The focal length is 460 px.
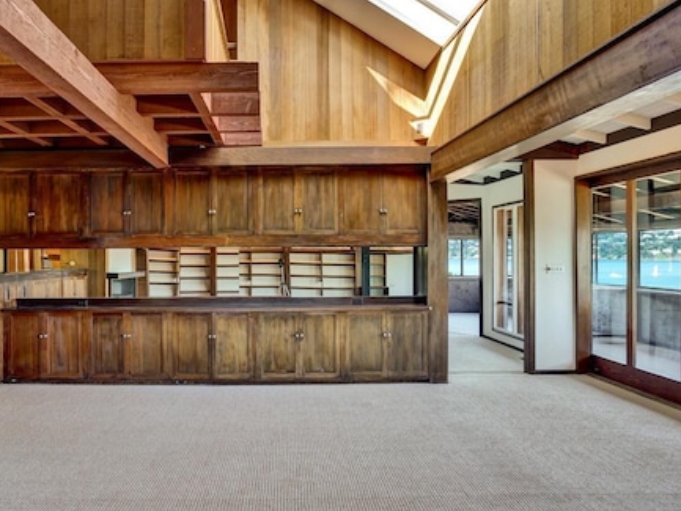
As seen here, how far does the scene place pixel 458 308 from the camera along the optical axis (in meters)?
10.8

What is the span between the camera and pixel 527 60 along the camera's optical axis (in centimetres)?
312

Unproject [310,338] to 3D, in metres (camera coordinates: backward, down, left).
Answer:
(-4.87, 0.87, 0.34)

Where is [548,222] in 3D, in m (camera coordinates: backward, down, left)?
(-5.65, -0.39, -2.33)

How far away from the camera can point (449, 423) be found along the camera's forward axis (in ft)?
12.6

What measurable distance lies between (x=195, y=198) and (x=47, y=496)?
3.09 m

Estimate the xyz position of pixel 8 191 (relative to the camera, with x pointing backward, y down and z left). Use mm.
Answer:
(-4599, -705, 3627)

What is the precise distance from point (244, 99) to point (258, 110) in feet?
0.58

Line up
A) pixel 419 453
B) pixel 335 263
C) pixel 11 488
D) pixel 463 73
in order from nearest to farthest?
1. pixel 11 488
2. pixel 419 453
3. pixel 463 73
4. pixel 335 263

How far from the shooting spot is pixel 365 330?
195 inches

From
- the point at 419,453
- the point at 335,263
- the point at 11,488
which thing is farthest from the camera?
the point at 335,263

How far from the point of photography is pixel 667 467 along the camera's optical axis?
128 inches

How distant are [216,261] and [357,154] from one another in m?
2.76

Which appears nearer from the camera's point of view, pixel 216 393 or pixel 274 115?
pixel 216 393

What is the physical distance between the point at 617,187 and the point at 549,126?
10.2ft

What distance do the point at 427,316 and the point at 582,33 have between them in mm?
3078

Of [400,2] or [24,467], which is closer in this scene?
[24,467]

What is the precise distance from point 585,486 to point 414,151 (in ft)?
10.5

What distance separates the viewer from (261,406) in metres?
4.08

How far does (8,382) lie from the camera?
14.5ft

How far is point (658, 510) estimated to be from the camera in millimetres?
2727

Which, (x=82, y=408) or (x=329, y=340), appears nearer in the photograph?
(x=82, y=408)

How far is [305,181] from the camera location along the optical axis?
4.99 metres
